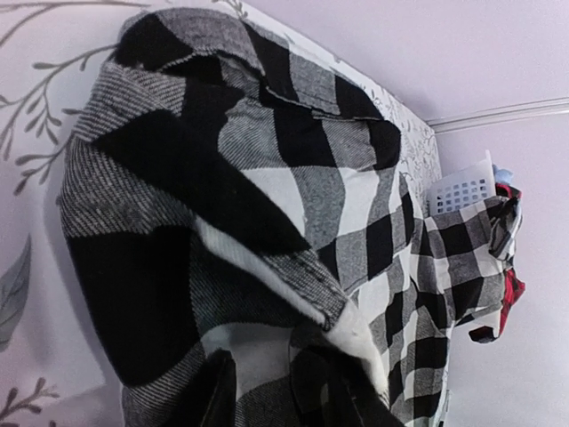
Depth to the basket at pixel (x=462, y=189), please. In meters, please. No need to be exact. 0.38 meters.
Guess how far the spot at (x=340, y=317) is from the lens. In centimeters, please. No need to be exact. 8 centimeters.
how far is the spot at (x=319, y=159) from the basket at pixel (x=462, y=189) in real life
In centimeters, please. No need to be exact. 33 centimeters.
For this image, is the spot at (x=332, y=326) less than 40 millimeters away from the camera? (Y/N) N.
